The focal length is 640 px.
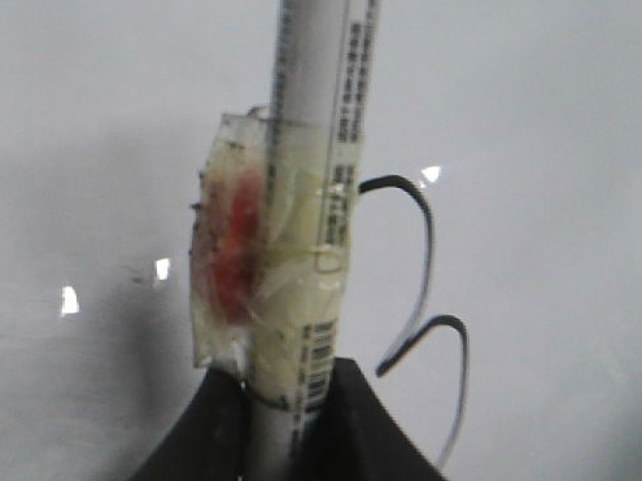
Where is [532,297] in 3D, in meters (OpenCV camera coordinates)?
(0.078, 0.021, 0.242)

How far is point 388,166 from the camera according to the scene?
20.1 centimetres

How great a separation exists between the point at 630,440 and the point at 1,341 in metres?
0.248

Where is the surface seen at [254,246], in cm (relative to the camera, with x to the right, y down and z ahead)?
(-1.0, 0.1, 9.4)

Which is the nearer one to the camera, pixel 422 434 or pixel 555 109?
pixel 422 434

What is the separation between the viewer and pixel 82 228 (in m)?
0.147

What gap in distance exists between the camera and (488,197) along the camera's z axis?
0.748 feet

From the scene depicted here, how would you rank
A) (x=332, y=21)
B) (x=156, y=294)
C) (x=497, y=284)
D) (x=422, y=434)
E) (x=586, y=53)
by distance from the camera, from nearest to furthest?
(x=332, y=21) → (x=156, y=294) → (x=422, y=434) → (x=497, y=284) → (x=586, y=53)

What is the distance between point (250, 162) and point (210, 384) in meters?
0.035

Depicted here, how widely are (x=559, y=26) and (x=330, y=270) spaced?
7.92 inches

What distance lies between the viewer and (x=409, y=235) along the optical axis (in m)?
0.207

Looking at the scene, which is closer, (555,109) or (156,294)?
(156,294)

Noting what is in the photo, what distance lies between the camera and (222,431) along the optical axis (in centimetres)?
8.6

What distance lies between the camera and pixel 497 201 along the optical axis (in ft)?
0.757

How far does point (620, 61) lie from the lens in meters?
0.274

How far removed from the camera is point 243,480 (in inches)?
3.81

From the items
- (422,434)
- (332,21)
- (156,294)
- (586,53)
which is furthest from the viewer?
(586,53)

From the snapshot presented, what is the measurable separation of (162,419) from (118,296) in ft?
0.108

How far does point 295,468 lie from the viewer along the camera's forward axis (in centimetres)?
10.3

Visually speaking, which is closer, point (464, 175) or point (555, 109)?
point (464, 175)

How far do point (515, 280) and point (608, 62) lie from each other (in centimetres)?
10.4

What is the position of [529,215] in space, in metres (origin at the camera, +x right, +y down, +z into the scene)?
(0.077, -0.009, 0.241)

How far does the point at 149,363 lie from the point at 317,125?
3.69 inches
